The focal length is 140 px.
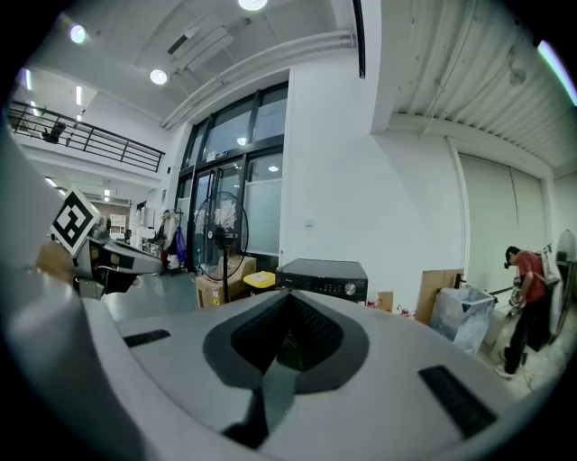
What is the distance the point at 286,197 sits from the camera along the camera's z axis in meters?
1.71

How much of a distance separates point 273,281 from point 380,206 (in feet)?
4.80

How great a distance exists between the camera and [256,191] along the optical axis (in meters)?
2.31

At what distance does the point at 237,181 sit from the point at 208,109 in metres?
2.95

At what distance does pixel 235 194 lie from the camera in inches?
96.75

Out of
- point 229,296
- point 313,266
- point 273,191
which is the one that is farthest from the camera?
point 273,191

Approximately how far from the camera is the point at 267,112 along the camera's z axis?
244.9 cm

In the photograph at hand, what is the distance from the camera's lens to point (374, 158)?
1365mm

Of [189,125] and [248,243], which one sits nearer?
[248,243]

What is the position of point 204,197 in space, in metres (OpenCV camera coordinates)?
(-1.987, -0.615, 2.814)

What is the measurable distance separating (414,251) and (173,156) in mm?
5796

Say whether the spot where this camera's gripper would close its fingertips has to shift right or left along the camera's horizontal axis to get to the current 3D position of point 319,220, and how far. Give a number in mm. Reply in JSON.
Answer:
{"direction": "right", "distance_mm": 349}

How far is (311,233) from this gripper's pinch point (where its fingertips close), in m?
1.50

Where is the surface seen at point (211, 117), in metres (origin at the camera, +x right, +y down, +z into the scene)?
(-2.368, -3.217, 3.121)

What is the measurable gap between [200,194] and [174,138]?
2938mm

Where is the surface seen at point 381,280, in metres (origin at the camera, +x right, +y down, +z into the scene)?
(0.998, 0.615, 1.257)

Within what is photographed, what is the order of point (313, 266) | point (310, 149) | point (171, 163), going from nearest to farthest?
point (313, 266), point (310, 149), point (171, 163)

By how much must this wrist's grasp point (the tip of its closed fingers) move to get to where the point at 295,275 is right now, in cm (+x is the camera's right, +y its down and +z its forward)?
(3.9, 27.2, 73.0)

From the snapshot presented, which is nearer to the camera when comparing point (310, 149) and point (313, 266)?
point (313, 266)

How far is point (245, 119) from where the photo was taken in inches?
105.30

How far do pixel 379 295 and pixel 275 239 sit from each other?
5.155ft

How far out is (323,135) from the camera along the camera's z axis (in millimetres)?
1600

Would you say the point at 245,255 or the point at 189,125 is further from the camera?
the point at 189,125

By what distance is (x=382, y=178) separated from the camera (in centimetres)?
132.6

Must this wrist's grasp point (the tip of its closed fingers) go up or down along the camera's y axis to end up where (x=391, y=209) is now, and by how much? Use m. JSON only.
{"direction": "up", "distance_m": 0.215}

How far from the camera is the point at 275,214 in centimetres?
214.1

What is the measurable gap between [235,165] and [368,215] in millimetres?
2501
